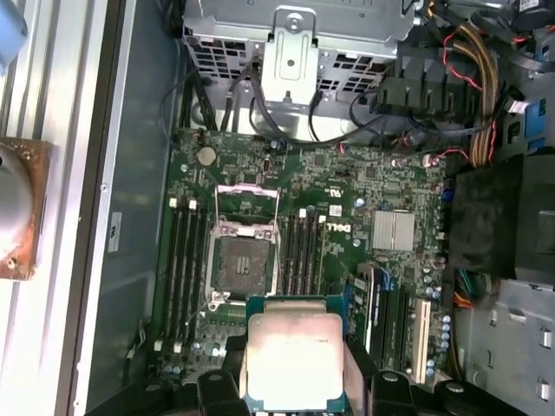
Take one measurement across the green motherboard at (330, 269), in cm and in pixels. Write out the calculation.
Actual size ≈ 30.7 cm
Endpoints: (160, 254), (440, 280)
Apparent size = √((440 - 160)² + (280 - 254)²) = 281 px
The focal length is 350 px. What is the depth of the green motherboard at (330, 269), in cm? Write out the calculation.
Distance = focal length × actual size / apparent size = 350 × 30.7 / 281 = 38.2 cm
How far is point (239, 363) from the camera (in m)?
0.12
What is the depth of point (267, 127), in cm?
39.2
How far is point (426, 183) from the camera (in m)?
0.38
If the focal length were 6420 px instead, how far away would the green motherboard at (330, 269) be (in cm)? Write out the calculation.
Distance = focal length × actual size / apparent size = 6420 × 30.7 / 281 = 701.4 cm
